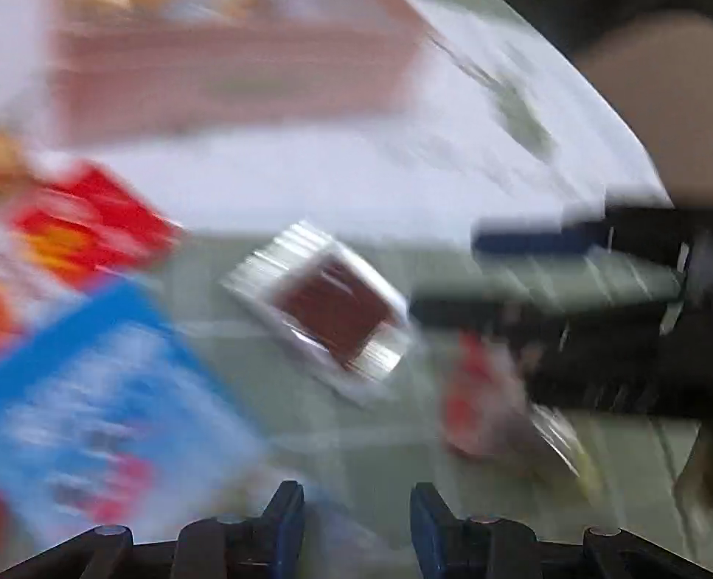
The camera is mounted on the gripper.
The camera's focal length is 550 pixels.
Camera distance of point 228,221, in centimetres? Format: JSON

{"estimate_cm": 24.4}

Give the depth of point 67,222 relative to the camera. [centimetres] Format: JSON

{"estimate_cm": 20.3}

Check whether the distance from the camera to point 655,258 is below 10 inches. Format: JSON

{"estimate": true}

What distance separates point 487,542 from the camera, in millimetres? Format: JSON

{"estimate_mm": 95}

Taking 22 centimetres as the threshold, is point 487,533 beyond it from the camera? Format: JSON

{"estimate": false}

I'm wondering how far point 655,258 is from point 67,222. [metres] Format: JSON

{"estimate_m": 0.223}

